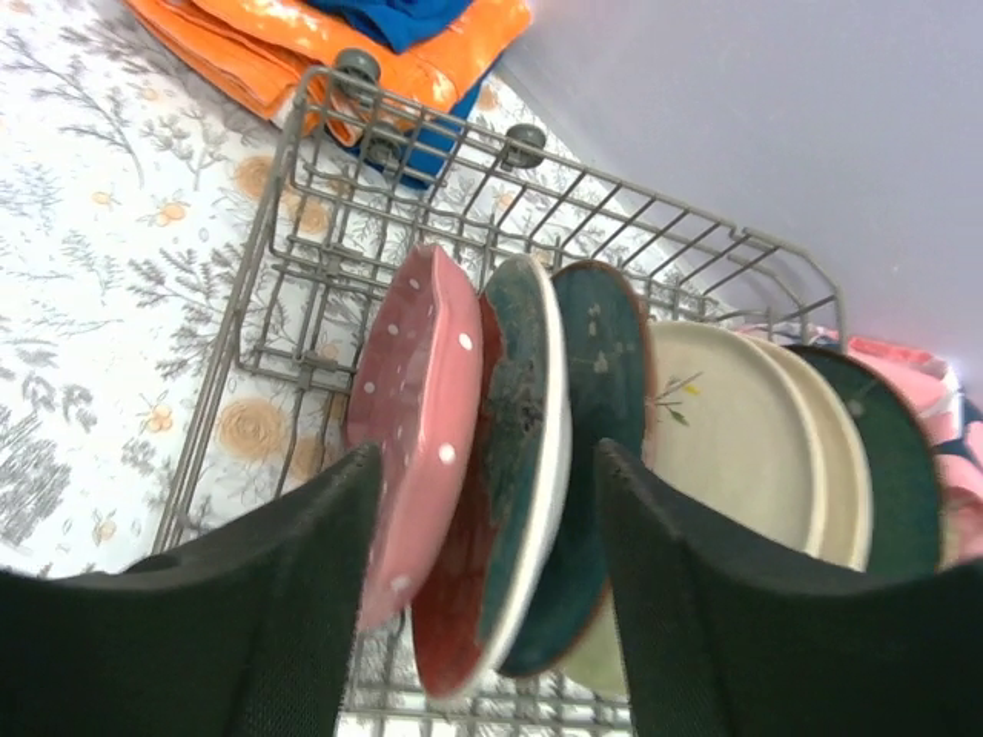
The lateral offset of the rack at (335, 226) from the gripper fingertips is four inches to the left.
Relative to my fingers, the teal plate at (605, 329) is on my right.
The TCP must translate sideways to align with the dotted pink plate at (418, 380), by one inch to the left.
